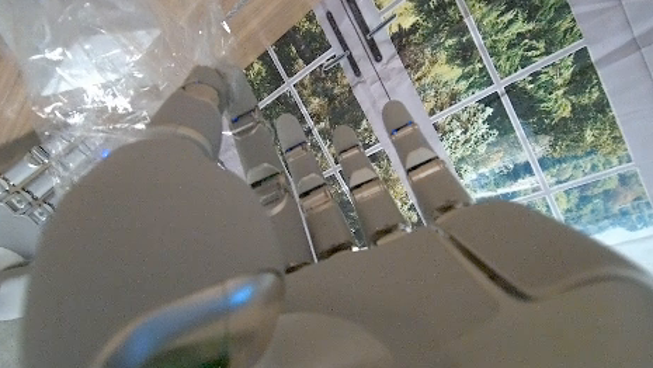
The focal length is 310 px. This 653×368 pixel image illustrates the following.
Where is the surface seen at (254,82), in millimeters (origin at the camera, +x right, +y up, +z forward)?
(-162, 210, 679)

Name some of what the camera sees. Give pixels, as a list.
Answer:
- white block [52, 14]

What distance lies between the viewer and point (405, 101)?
59.5 centimetres

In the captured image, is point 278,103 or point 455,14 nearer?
point 455,14

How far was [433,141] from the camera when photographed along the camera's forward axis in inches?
23.98

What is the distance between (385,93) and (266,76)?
25.7cm

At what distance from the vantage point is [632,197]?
55.3 cm

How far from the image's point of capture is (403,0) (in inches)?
21.14

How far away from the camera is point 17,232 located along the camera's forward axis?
26.8cm

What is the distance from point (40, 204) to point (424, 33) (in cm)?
58.1

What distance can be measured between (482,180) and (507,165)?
1.85 inches

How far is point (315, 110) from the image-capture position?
2.161ft

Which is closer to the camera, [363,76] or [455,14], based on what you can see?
[455,14]

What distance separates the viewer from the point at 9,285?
0.845 feet

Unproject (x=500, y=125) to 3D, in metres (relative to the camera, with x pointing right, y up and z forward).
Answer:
(0.296, 0.094, 0.569)

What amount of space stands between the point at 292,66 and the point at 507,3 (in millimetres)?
374

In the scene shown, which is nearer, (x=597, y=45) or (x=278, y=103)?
(x=597, y=45)

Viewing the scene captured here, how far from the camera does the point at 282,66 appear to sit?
644mm
